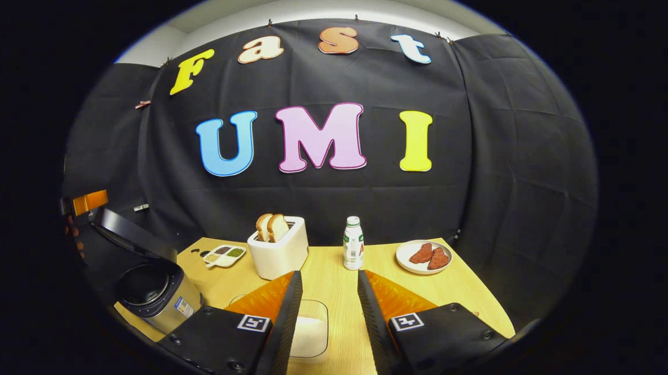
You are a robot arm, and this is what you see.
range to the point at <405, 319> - 6 cm
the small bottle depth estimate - 53 cm
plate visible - yes
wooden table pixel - <339, 278>
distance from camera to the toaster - 46 cm
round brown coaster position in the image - no round brown coaster visible
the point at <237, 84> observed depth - 64 cm
